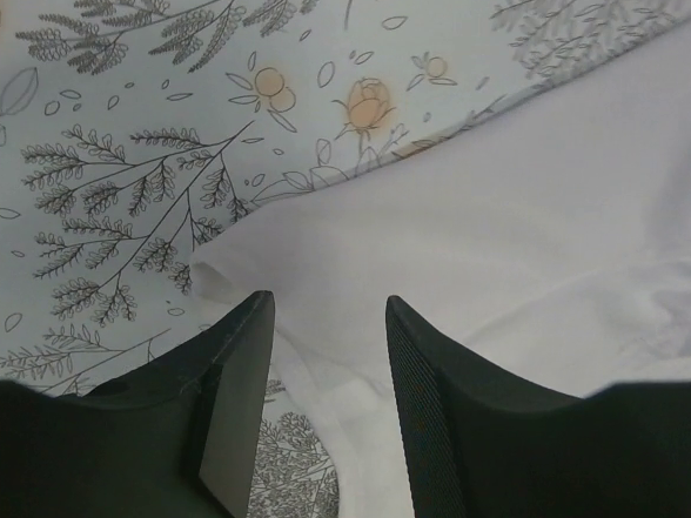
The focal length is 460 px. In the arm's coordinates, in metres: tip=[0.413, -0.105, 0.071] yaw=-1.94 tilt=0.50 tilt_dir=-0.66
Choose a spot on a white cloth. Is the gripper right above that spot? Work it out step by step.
White cloth: pixel (549, 236)
Spot straight below the gripper: (308, 239)
Offset right in the picture ≈ 0.113 m
Offset up in the picture ≈ -0.004 m
Picture right, in the arm's axes = (cos(yaw), sin(yaw)) = (cos(-1.94), sin(-1.94)) = (-0.361, -0.933)
Picture up, in the arm's axes = (-sin(yaw), cos(yaw)) = (0.933, -0.361)
Move = offset right · picture right + offset up · picture up = 0.113 · (-0.361, -0.933) + (-0.004) · (0.933, -0.361) = (-0.045, -0.104) m
Goal = tip + move = (0.413, -0.105) + (-0.045, -0.104) = (0.368, -0.209) m
Length of the move = √((-0.045)² + (-0.104)²) = 0.113 m
Lined up (within 0.02 m)? 0.113 ≥ 0.02, so no
